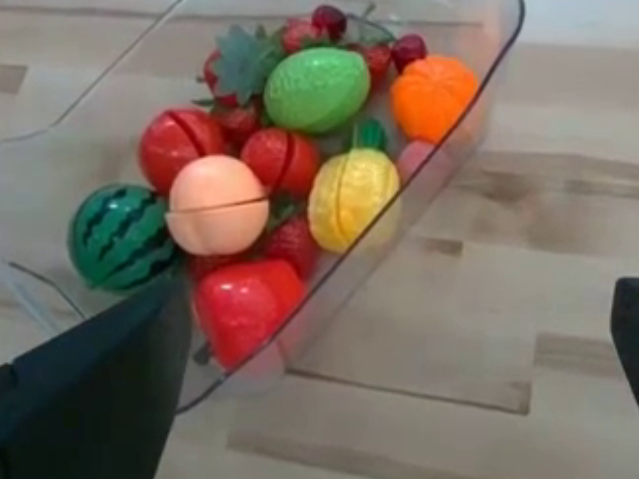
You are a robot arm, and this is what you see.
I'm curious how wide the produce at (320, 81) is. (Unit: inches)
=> 2.3 in
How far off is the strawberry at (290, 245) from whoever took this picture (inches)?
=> 13.6 in
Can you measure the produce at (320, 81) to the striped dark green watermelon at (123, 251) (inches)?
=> 5.4 in
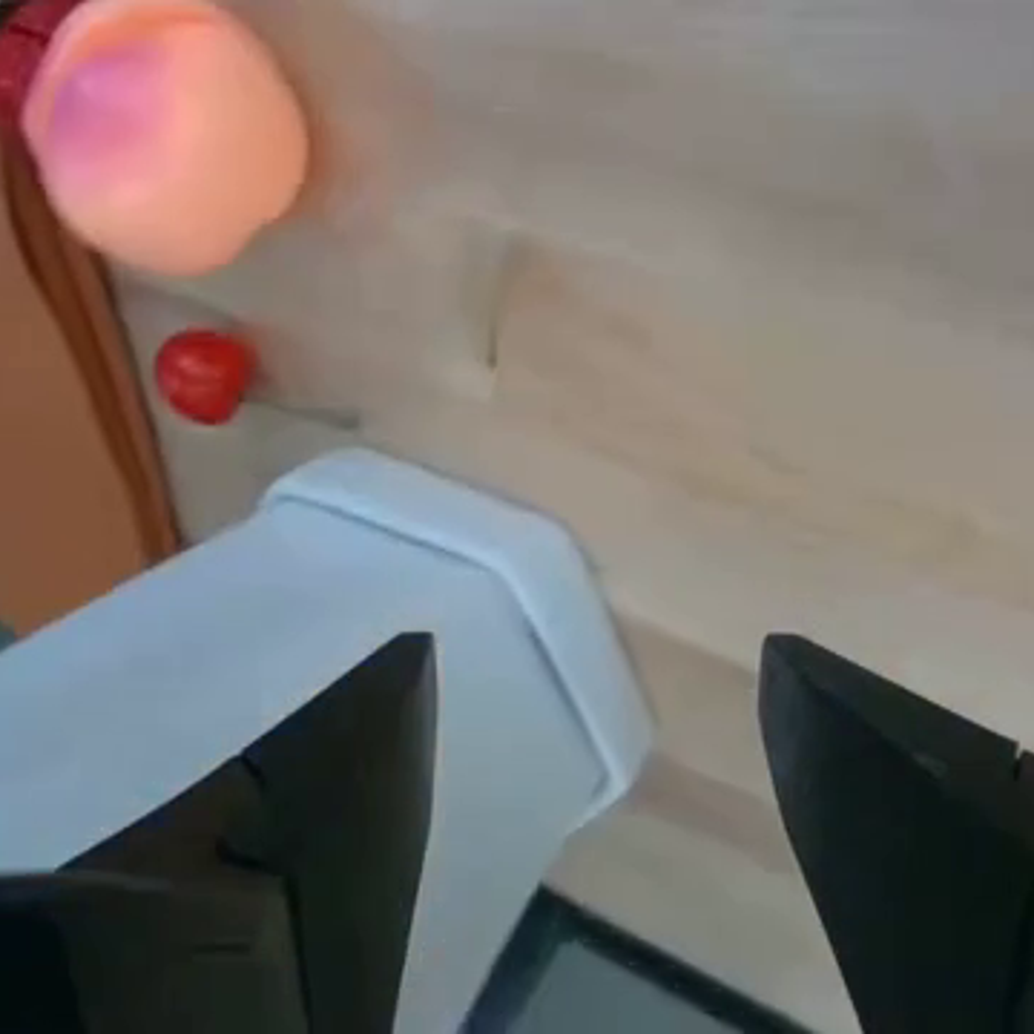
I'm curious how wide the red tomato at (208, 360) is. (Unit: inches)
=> 1.0 in
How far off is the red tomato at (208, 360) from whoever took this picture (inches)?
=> 9.5 in
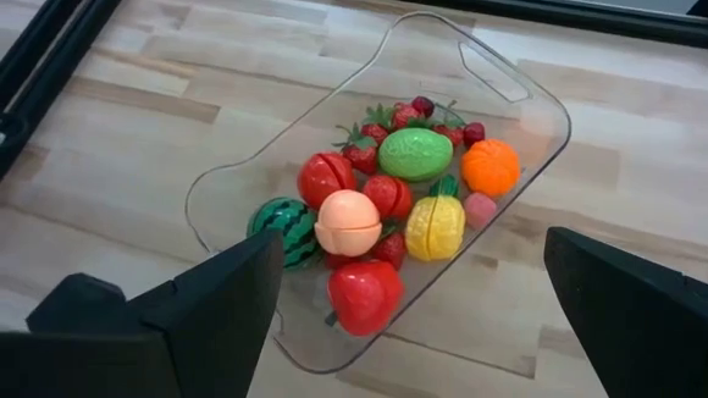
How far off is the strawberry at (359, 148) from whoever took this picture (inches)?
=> 14.1 in
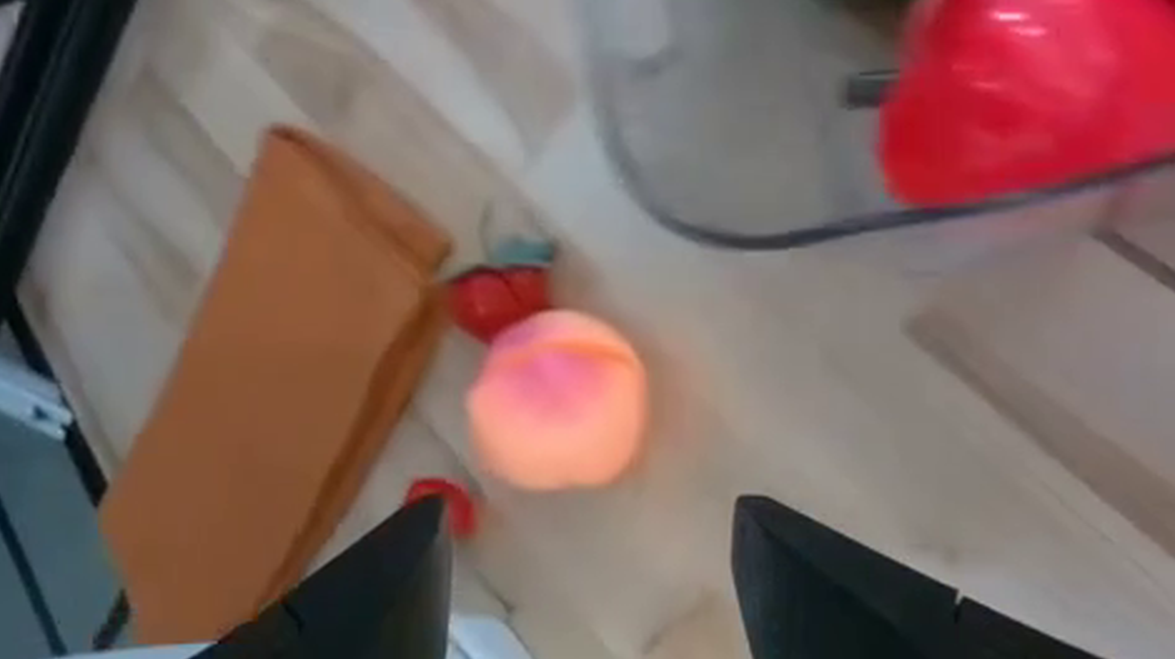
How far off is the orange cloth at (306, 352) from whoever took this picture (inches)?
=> 12.7 in
